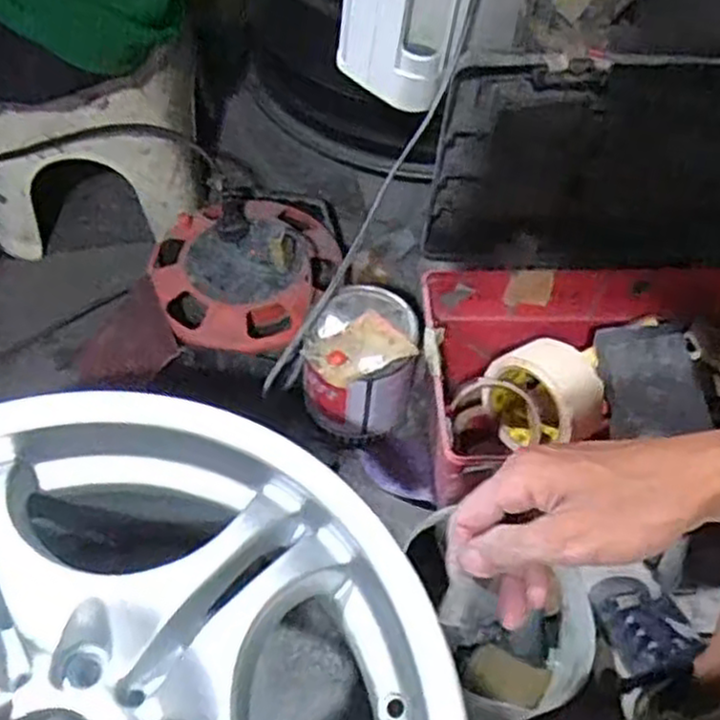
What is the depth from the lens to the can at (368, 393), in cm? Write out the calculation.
Edge pixels: (358, 284), (358, 440)
Physical size across the view ≈ 14.6 cm
Size in the image = 440 − 284 = 156 px
Focal length ≈ 740 px
Depth = focal length × physical size ÷ size in the image = 740 × 14.6 ÷ 156 = 69.3 cm
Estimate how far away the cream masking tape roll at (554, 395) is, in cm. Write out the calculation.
Edge pixels: (480, 396), (604, 397)
Physical size across the view ≈ 11.2 cm
Size in the image = √((604 − 480)² + (397 − 396)²) = 124 px
Depth = focal length × physical size ÷ size in the image = 740 × 11.2 ÷ 124 = 66.8 cm
